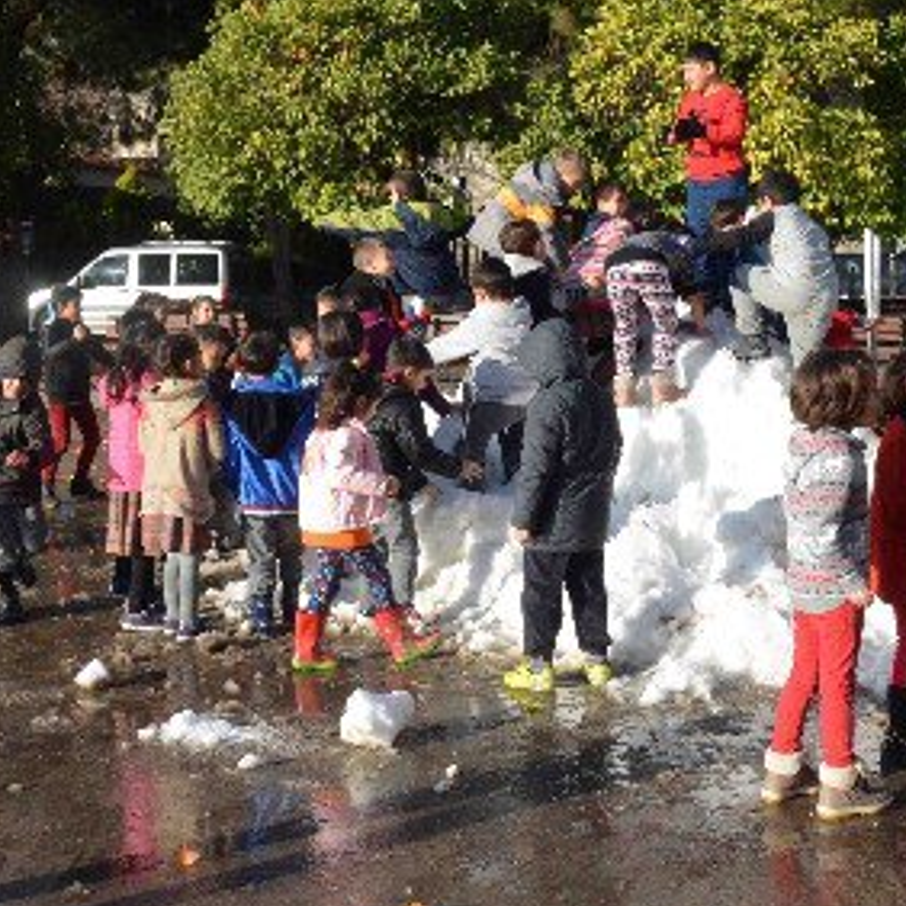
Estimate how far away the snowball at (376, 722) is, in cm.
732.0
